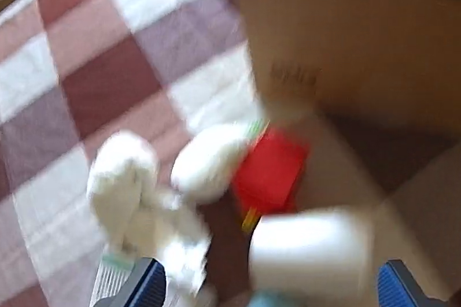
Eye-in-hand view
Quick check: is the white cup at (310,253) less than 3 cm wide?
Nope
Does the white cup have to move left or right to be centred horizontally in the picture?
Left
